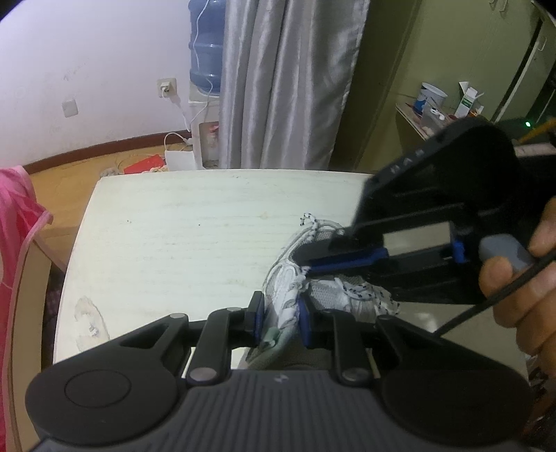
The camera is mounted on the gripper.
As the crow flies, the tabletop at (181, 236) to the spot at (107, 105) is 114.8 centimeters.
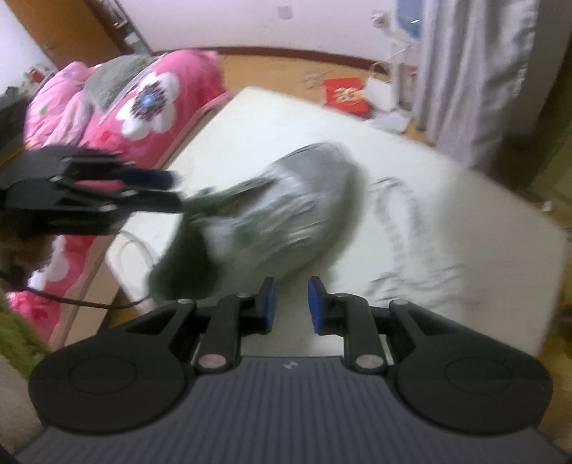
As the crow flies, the blurred shoe at (286, 221) to the spot at (348, 211) is 9.3 centimeters.
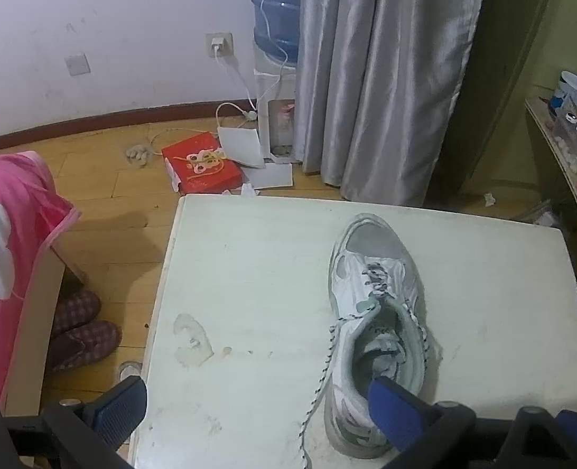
As the crow flies, the red box at (202, 169) to the white table at (254, 266) is 83.2 centimeters.
